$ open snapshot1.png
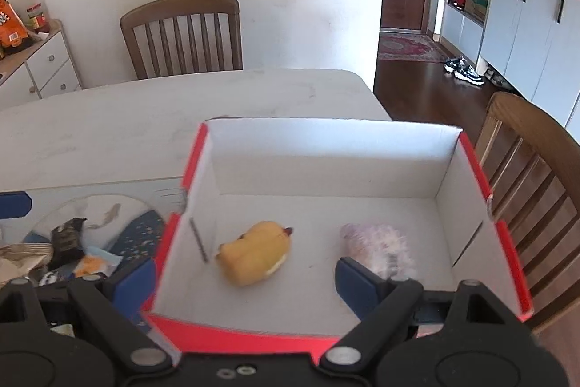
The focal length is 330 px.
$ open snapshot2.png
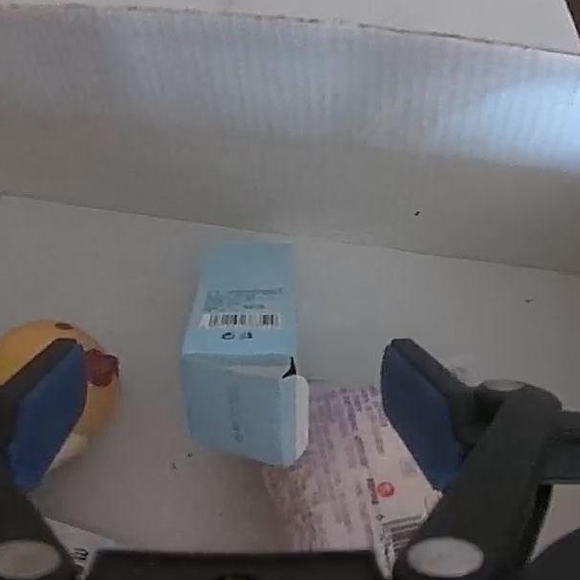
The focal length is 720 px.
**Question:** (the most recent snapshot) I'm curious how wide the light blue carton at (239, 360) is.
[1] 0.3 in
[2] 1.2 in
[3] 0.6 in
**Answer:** 2

